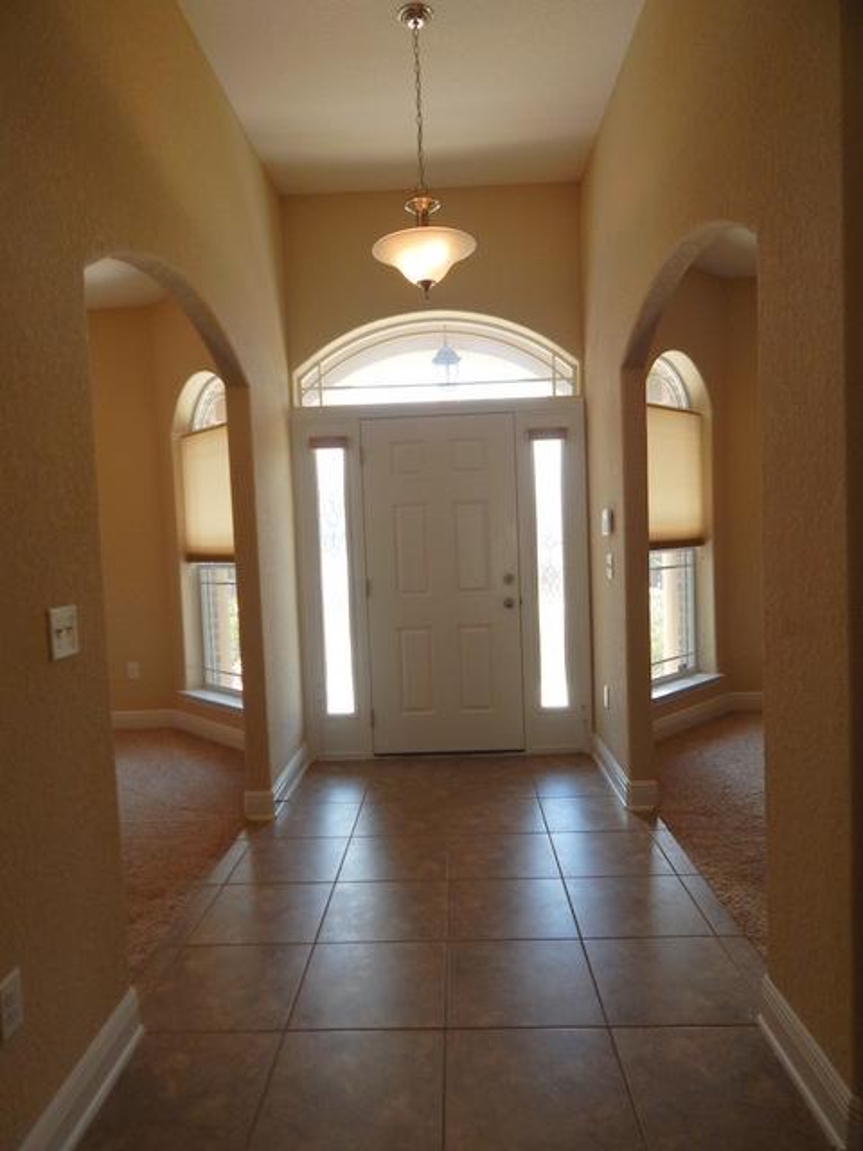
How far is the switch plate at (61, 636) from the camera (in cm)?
168.9
